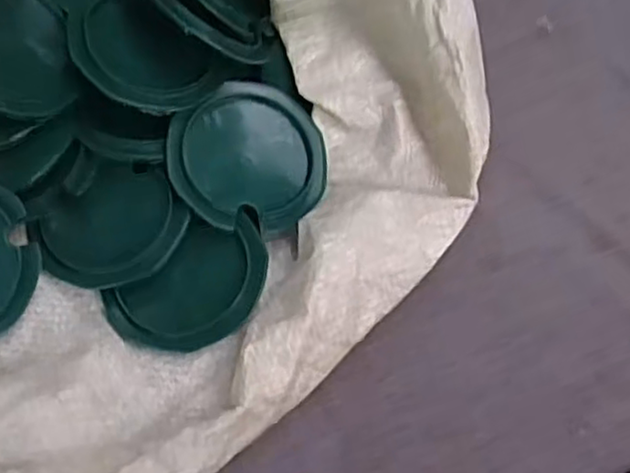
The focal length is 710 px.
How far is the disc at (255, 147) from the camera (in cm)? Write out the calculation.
Endpoints: (165, 158), (327, 159)
Physical span ≈ 7.7 cm
Span in pixels = √((327 − 165)² + (159 − 158)²) = 162 px
Depth = focal length × physical span / span in pixels = 710 × 7.7 / 162 = 33.7 cm
